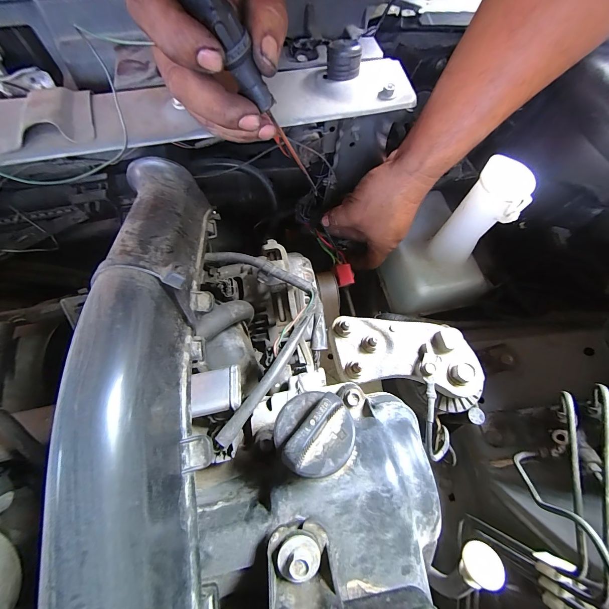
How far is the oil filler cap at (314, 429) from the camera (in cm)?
16.5
